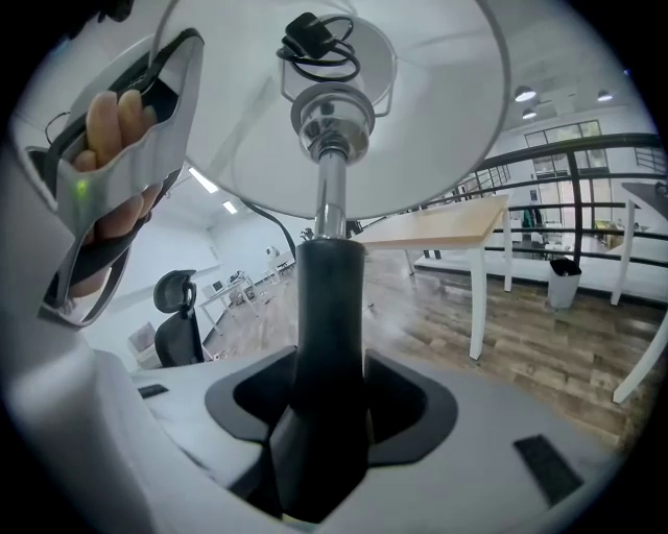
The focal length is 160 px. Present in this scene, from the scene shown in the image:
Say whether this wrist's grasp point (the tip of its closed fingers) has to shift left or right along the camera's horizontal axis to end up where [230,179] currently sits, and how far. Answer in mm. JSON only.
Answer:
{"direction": "left", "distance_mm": 93}

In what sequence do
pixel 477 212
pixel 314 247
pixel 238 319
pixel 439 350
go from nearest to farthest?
1. pixel 314 247
2. pixel 477 212
3. pixel 439 350
4. pixel 238 319

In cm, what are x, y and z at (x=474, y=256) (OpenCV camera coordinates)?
(53.9, -3.7, 49.2)

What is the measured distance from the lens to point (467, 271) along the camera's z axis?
51.53 inches

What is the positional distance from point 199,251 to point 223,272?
138.8 cm

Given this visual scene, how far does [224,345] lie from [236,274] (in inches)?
57.97

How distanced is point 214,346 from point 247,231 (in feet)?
13.591

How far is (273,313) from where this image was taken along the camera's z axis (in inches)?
102.62

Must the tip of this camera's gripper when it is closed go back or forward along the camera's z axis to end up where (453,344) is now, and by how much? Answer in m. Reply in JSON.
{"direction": "forward", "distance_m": 0.710}

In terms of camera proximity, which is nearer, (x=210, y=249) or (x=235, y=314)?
(x=235, y=314)

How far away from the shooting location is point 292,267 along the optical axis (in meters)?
5.618

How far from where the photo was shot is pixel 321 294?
3.29 inches

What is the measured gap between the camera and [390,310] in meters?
1.454

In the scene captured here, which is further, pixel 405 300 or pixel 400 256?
pixel 400 256

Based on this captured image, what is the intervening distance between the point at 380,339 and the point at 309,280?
1.304 m

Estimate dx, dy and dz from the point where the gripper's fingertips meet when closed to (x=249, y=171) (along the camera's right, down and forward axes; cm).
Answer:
(-7.4, -14.2, 1.9)

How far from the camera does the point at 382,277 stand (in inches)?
84.20

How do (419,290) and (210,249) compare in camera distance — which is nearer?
(419,290)

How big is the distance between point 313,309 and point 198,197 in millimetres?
5298

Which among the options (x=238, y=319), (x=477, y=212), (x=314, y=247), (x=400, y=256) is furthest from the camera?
(x=238, y=319)

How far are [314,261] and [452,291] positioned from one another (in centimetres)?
161.4

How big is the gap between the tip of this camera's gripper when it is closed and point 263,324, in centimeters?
269.9

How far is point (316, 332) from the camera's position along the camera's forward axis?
8.4 centimetres

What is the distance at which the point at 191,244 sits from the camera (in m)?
3.599

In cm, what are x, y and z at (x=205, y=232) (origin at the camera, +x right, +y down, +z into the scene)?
(-481.8, -124.3, 480.3)

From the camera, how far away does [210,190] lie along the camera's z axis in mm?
2724

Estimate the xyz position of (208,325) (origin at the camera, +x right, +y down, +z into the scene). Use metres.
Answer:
(-2.828, 1.350, 2.826)
